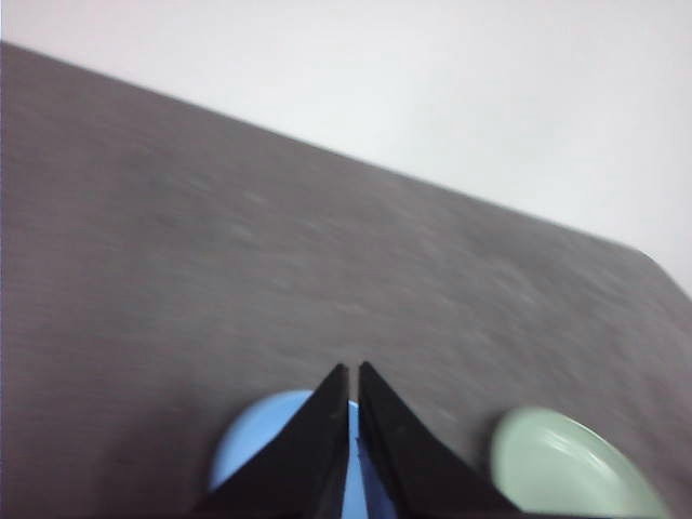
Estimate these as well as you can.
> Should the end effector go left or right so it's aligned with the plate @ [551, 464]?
Right.
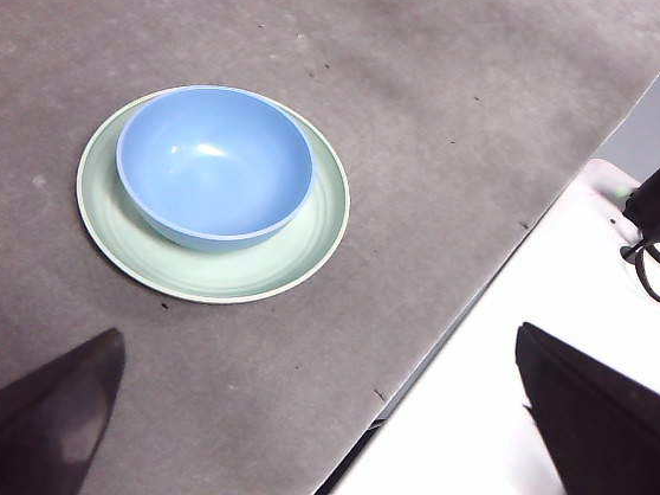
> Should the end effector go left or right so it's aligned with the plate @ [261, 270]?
Left.
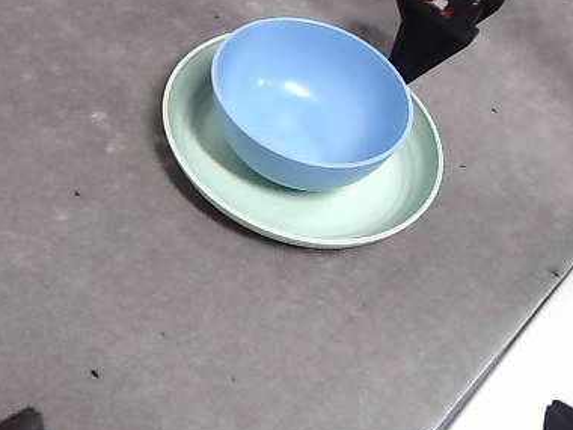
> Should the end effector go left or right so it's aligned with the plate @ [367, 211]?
Right.
